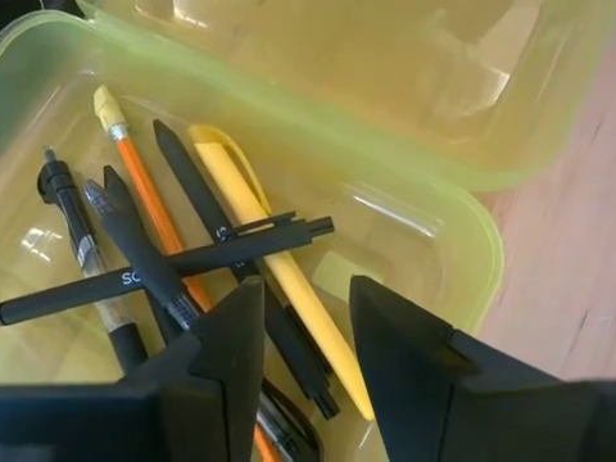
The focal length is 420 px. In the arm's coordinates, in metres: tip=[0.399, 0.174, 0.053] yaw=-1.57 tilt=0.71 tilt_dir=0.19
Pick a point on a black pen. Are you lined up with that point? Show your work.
Black pen: pixel (304, 359)
Where the gripper would land, going straight down: (320, 324)
Gap right in the image ~ -0.006 m
Gap up in the image ~ -0.013 m
Image right, in the arm's axes = (cos(yaw), sin(yaw)) = (cos(-1.57), sin(-1.57)) = (0.001, -1.000)
Image up, in the arm's axes = (-sin(yaw), cos(yaw)) = (1.000, 0.001)
Move = gap right * image right + gap up * image up = -0.006 * (0.001, -1.000) + (-0.013) * (1.000, 0.001) = (-0.013, 0.006) m
Target = tip + move = (0.399, 0.174) + (-0.013, 0.006) = (0.386, 0.180) m
Distance to move = sqrt((-0.013)**2 + 0.006**2) = 0.014 m
Lined up (within 0.02 m)? 0.014 < 0.02, so yes
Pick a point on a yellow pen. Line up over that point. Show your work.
Yellow pen: pixel (208, 139)
Where the gripper would land, going straight down: (320, 324)
Gap right in the image ~ -0.045 m
Gap up in the image ~ 0.077 m
Image right, in the arm's axes = (cos(yaw), sin(yaw)) = (cos(-1.57), sin(-1.57)) = (0.001, -1.000)
Image up, in the arm's axes = (-sin(yaw), cos(yaw)) = (1.000, 0.001)
Move = gap right * image right + gap up * image up = -0.045 * (0.001, -1.000) + 0.077 * (1.000, 0.001) = (0.077, 0.045) m
Target = tip + move = (0.399, 0.174) + (0.077, 0.045) = (0.476, 0.219) m
Distance to move = sqrt(0.077**2 + 0.045**2) = 0.089 m
Lined up before the move (within 0.02 m)? 0.089 >= 0.02, so no
